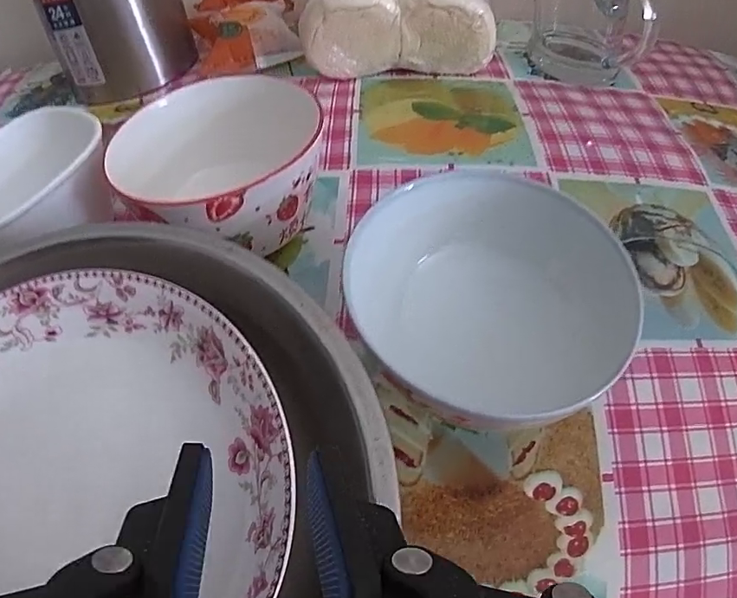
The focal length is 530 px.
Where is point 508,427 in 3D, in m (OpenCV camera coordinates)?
(0.047, 0.040, 0.165)

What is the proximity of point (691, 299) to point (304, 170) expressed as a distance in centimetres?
21.2

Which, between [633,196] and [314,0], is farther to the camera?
[314,0]

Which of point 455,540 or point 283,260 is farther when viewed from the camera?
point 283,260

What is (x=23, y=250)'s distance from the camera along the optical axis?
0.191 metres

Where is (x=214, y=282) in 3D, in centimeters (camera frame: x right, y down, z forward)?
(-5.5, -0.6, 18.4)

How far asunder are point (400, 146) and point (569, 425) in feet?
0.654

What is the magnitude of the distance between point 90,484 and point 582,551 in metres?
0.189

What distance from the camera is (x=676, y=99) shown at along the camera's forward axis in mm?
377

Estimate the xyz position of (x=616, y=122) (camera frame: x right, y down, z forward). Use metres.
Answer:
(0.187, -0.127, 0.347)

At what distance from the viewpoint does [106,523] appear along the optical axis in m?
0.161

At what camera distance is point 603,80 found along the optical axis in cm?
38.5

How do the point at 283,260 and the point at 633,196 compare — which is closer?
the point at 283,260

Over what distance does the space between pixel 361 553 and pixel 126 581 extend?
0.038 meters

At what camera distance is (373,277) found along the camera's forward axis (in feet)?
0.668

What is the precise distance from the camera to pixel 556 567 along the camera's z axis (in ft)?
0.570

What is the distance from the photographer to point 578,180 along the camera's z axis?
0.308 m

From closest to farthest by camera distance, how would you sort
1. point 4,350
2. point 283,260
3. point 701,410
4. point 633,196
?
point 4,350
point 701,410
point 283,260
point 633,196

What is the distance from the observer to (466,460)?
20.4 centimetres

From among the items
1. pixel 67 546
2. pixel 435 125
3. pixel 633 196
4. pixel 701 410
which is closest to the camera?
pixel 67 546

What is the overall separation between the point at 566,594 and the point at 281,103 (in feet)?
0.875

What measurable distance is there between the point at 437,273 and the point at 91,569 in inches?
7.15

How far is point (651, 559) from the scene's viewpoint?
0.171m
